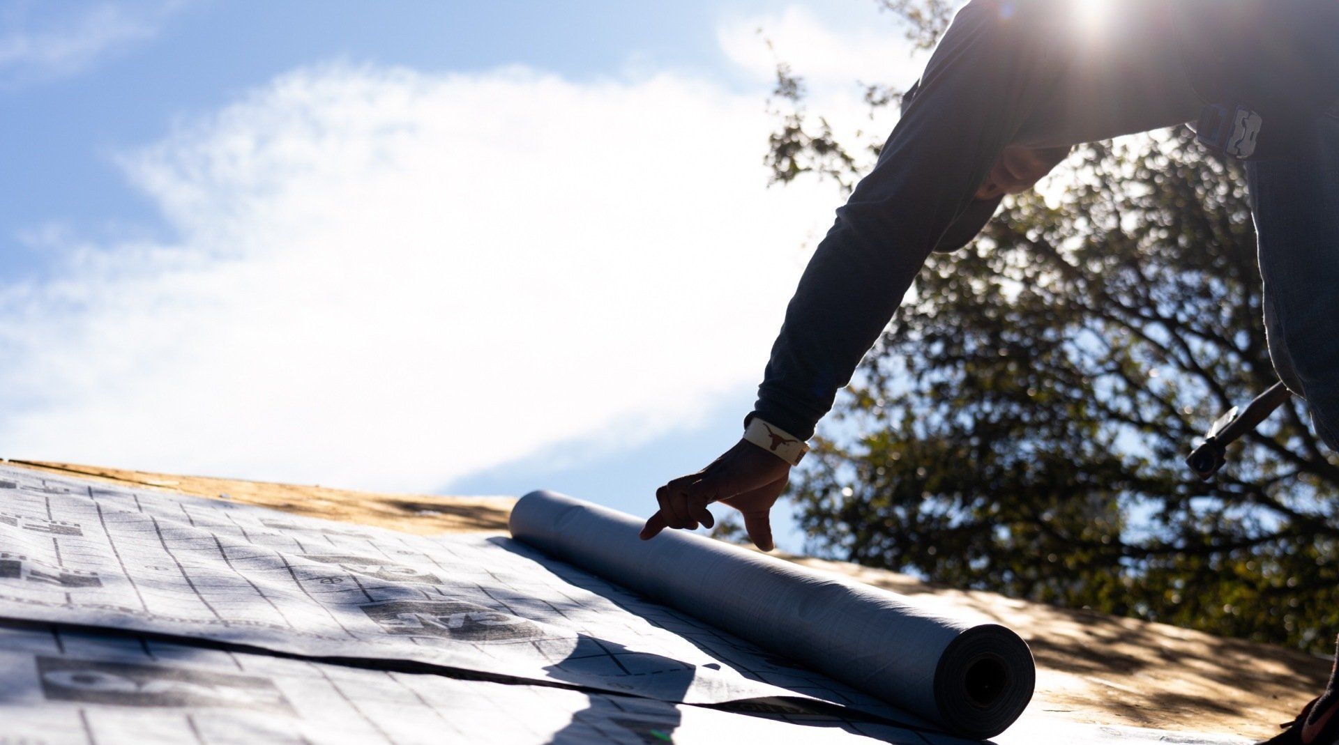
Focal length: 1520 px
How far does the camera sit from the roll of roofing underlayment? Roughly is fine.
1.8 m

